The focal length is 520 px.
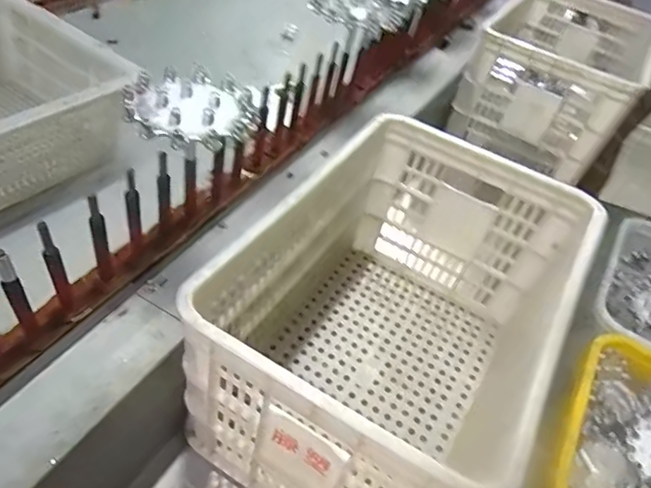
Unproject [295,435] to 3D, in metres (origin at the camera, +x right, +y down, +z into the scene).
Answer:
(-0.032, 0.200, 0.527)

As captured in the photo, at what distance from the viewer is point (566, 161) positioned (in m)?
1.218

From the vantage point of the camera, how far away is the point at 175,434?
0.679 m

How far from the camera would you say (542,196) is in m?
0.801

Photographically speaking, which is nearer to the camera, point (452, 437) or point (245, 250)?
point (245, 250)

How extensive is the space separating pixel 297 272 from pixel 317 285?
0.124 m

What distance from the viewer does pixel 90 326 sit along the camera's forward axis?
563 millimetres

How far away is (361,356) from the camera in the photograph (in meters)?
0.826

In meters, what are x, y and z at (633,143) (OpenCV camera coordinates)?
(1.145, -0.365, 2.095)

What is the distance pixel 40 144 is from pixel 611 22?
1.413 metres

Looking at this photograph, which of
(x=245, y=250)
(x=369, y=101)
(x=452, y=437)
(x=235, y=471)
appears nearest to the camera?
(x=245, y=250)

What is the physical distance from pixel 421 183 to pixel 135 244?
0.464m

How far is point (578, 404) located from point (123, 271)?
101.8 centimetres

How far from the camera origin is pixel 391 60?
3.514 feet

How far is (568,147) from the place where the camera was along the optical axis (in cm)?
121.0

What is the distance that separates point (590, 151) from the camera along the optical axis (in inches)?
46.83

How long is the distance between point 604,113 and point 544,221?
46.5 cm

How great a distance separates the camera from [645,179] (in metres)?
2.173

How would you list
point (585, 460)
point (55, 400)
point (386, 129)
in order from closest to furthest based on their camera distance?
point (55, 400), point (386, 129), point (585, 460)

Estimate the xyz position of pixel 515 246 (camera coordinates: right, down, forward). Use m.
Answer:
(0.297, 0.007, 0.849)

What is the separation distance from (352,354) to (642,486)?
70.0cm

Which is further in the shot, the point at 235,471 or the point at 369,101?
the point at 369,101
